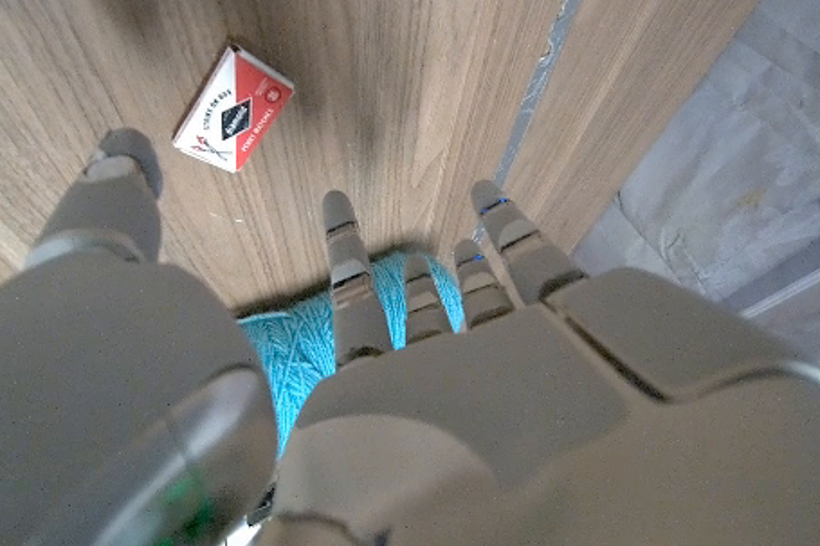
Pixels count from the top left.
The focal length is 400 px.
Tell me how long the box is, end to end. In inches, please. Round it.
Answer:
2 inches
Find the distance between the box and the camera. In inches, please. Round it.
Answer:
7 inches
